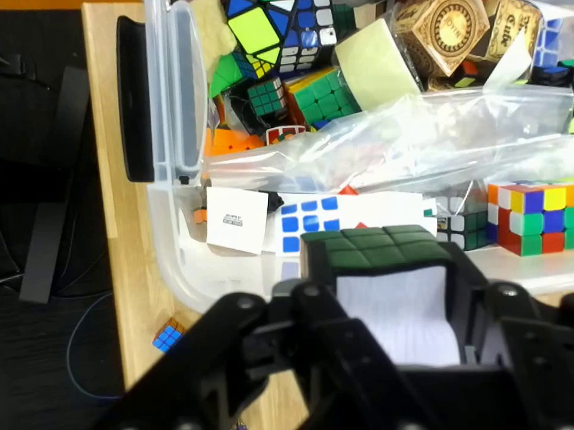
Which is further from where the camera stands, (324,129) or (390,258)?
(324,129)

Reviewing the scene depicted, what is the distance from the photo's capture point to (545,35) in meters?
0.43

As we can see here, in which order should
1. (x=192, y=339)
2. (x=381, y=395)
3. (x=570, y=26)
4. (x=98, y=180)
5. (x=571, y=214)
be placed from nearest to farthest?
(x=381, y=395) < (x=192, y=339) < (x=571, y=214) < (x=570, y=26) < (x=98, y=180)

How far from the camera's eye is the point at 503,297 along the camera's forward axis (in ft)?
0.39

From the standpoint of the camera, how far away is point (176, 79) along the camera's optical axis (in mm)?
280

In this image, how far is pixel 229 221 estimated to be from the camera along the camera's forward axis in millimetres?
411

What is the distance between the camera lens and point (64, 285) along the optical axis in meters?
1.21

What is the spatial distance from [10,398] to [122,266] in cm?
96.8

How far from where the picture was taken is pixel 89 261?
1.22m

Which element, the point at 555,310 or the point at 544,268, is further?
the point at 544,268

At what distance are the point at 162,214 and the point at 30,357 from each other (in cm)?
118.9

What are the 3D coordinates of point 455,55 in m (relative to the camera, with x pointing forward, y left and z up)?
(0.380, -0.147, 0.140)

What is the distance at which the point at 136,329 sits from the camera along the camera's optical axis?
0.54 metres

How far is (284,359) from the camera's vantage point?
0.12 meters

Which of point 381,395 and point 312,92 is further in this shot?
point 312,92

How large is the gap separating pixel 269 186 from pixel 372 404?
336 mm

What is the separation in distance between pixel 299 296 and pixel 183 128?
195 millimetres

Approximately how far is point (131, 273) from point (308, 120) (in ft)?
0.93

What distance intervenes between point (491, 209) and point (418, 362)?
306 millimetres

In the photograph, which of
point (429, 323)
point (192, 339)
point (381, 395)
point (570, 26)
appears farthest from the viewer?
point (570, 26)

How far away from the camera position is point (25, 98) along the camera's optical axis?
116.5cm

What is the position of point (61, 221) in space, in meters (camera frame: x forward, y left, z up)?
(1.147, 0.574, -0.018)

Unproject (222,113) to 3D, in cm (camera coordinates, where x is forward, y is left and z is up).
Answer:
(48.8, 7.1, 11.3)
